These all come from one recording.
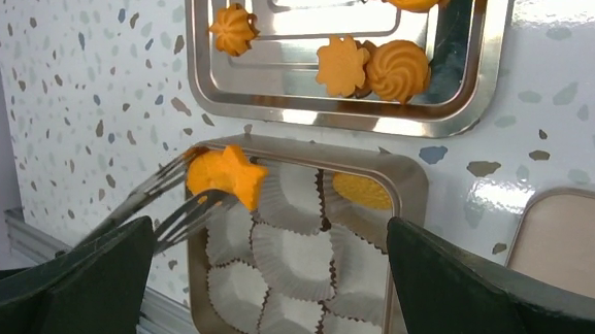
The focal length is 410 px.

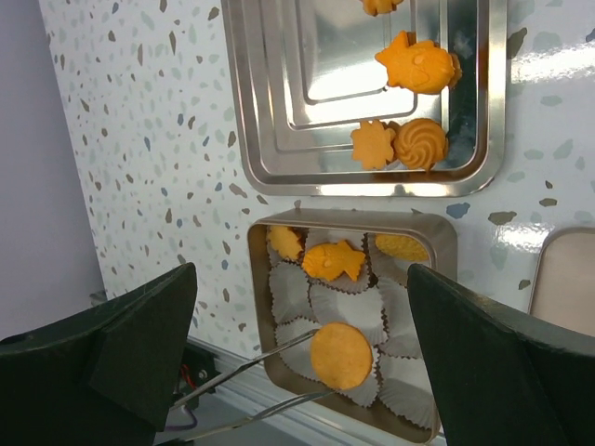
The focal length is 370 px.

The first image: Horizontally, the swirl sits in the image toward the right.
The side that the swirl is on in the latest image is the right.
